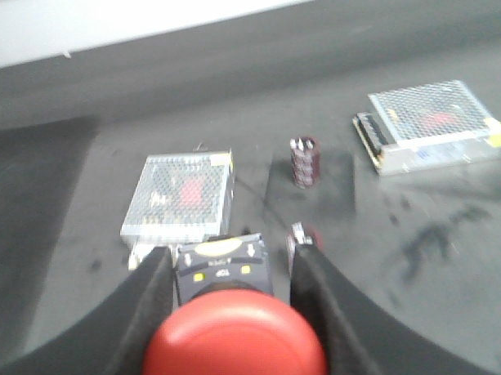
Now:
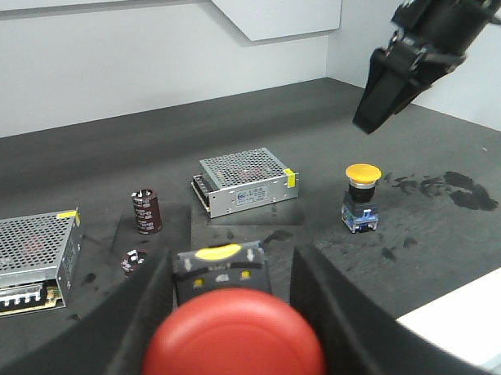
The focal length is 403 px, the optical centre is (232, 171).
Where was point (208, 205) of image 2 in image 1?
[377, 159]
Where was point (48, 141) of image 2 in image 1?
[191, 45]
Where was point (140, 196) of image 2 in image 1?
[301, 149]
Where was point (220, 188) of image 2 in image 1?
[396, 140]
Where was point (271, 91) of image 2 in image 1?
out of view
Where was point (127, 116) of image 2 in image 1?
[273, 12]
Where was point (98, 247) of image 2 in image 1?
[251, 196]
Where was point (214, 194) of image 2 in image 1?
[391, 151]
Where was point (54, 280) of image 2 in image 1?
hidden
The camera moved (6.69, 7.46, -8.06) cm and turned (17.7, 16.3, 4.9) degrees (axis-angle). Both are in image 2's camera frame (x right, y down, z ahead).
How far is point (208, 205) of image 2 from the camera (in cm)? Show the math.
In image 1: (377, 159)
Lens distortion: small
With the camera's turn undone = (377, 159) rotated by (-17.7, -16.3, -4.9) degrees = (262, 277)
Parallax in y = 277 − 205 = 72 px
Pixels from centre = 277 − 171 = 106 px
Depth = (focal length × move down − pixels from centre × move ahead) / parallax = (403 × 7.46 − 106 × (-8.06)) / 72 = (3006.38 − (-854.36)) / 72 = 3860.74 / 72 = 53.6 cm
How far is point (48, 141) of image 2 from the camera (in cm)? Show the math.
In image 1: (191, 45)
Lens distortion: small
With the camera's turn undone = (191, 45) rotated by (-17.7, -16.3, -4.9) degrees = (67, 179)
Parallax in y = 179 − 141 = 38 px
Pixels from centre = 179 − 171 = 8 px
Depth = (focal length × move down − pixels from centre × move ahead) / parallax = (403 × 7.46 − 8 × (-8.06)) / 38 = (3006.38 − (-64.48)) / 38 = 3070.86 / 38 = 80.8 cm
